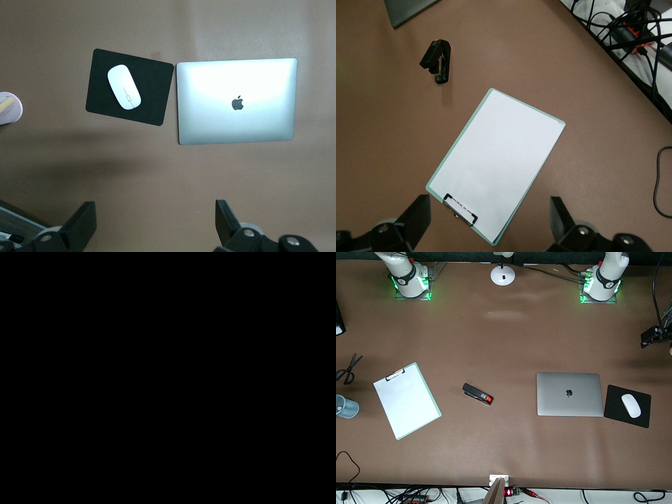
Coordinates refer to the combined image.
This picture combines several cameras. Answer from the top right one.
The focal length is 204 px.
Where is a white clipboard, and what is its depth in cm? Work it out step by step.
Location: (499, 166)
Edges: (460, 217), (526, 104)
Size in the image = √((526 − 460)² + (217 − 104)²) = 131 px
Actual size ≈ 30.4 cm
Depth = focal length × actual size / size in the image = 204 × 30.4 / 131 = 47.3 cm
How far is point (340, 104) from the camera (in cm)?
68.8
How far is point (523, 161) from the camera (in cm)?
45.8
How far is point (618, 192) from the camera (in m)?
0.392
